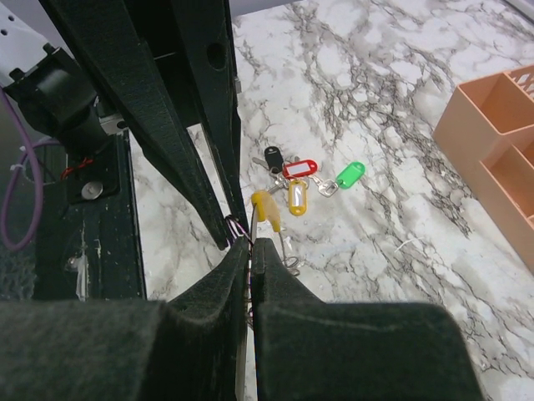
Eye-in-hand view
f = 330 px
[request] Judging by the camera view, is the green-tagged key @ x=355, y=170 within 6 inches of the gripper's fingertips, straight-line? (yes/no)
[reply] no
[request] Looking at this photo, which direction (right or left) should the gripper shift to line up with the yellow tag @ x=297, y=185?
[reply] right
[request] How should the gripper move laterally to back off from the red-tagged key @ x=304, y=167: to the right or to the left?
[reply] left
